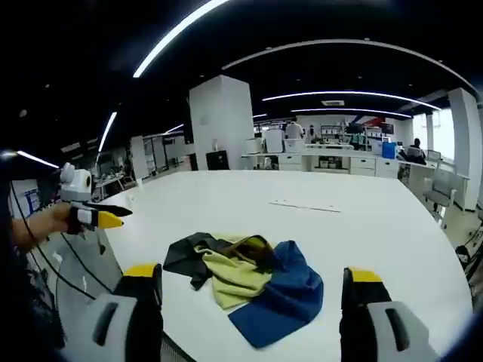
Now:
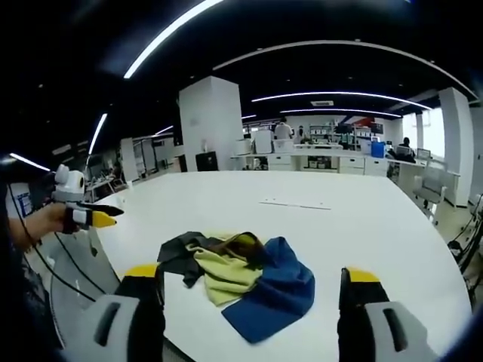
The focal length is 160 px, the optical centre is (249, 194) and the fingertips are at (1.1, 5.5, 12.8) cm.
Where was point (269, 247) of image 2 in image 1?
[279, 251]
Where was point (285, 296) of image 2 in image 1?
[293, 301]
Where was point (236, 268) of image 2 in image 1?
[245, 272]
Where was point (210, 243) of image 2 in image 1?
[219, 245]
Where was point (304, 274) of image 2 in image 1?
[313, 280]
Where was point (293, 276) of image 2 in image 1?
[302, 281]
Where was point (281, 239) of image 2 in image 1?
[291, 243]
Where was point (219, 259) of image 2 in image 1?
[227, 261]
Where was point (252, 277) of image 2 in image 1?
[260, 282]
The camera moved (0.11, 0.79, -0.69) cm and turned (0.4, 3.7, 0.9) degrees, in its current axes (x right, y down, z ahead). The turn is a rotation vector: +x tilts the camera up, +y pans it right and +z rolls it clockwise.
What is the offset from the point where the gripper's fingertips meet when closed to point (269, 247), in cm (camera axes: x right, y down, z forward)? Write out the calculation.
Same point in image 1: (279, 251)
Lens distortion: small
Corrected for the turn = (279, 251) rotated by (-0.4, -3.7, -0.9) degrees = (269, 251)
Shift in y = 251 - 247 = 4 px, too small to triangulate
Depth ≈ 33.4 cm
Right of the camera ≈ 4.4 cm
Down from the camera ≈ 11.4 cm
From the fingertips = (right, down, depth) - fingertips = (4.4, 11.4, 33.4) - (1.1, 5.5, 12.8) = (3.3, 5.9, 20.6) cm
If I closed now, would that point be between the fingertips? no
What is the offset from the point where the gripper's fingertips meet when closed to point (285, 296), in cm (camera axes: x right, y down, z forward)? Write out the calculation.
Same point in image 1: (293, 301)
Lens distortion: too large to triangulate
Depth ≈ 22.3 cm
Right of the camera ≈ 6.0 cm
Down from the camera ≈ 16.9 cm
From the fingertips = (right, down, depth) - fingertips = (6.0, 16.9, 22.3) - (1.1, 5.5, 12.8) = (4.9, 11.4, 9.5) cm
If I closed now, would that point be between the fingertips? no
